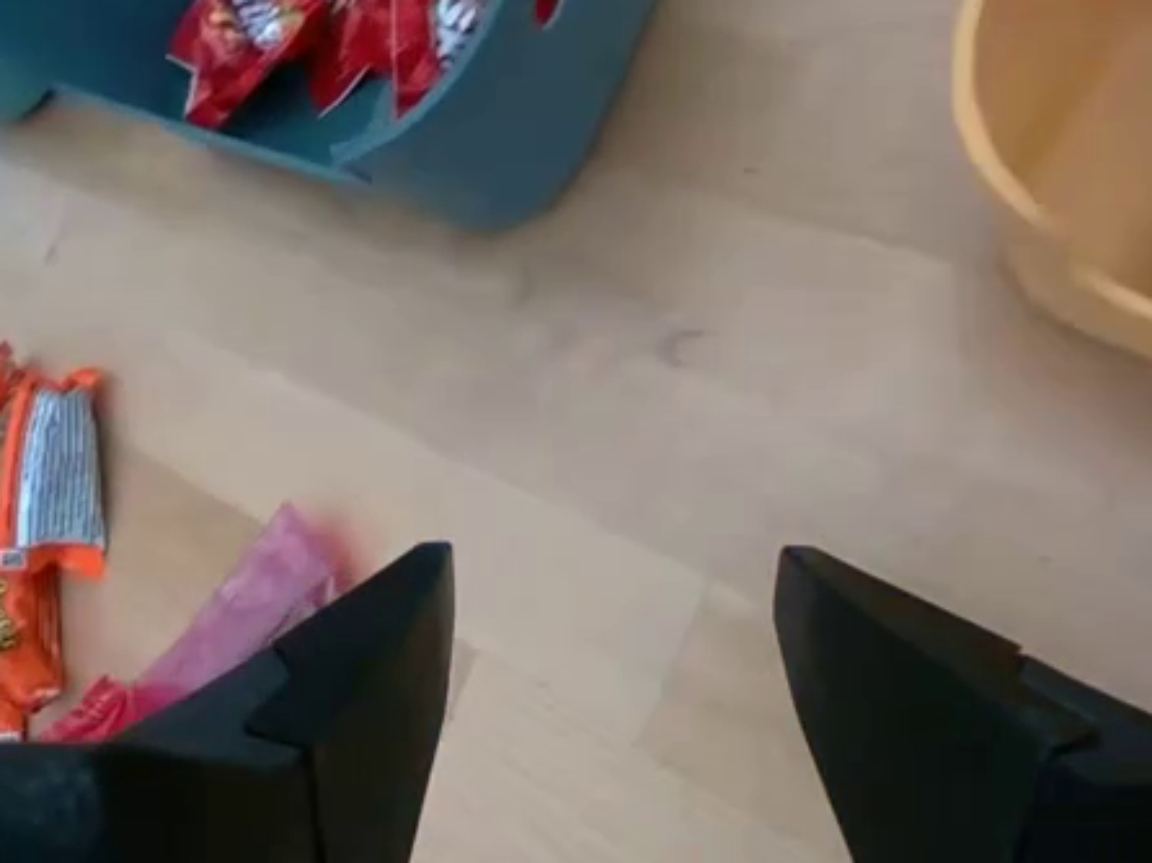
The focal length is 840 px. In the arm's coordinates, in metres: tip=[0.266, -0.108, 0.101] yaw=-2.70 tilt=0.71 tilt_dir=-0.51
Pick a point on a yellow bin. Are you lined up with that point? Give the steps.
Yellow bin: pixel (1091, 86)
Spot straight below the gripper: (783, 581)
Gap right in the picture ~ 0.075 m
Gap up in the picture ~ 0.109 m
Picture right, in the arm's axes = (cos(yaw), sin(yaw)) = (cos(-2.70), sin(-2.70)) = (-0.904, -0.427)
Picture up, in the arm's axes = (-sin(yaw), cos(yaw)) = (0.427, -0.904)
Move = gap right * picture right + gap up * picture up = 0.075 * (-0.904, -0.427) + 0.109 * (0.427, -0.904) = (-0.021, -0.131) m
Goal = tip + move = (0.266, -0.108) + (-0.021, -0.131) = (0.245, -0.239) m
Distance to move = sqrt((-0.021)**2 + (-0.131)**2) = 0.133 m
Lined up (within 0.02 m)? 0.133 >= 0.02, so no
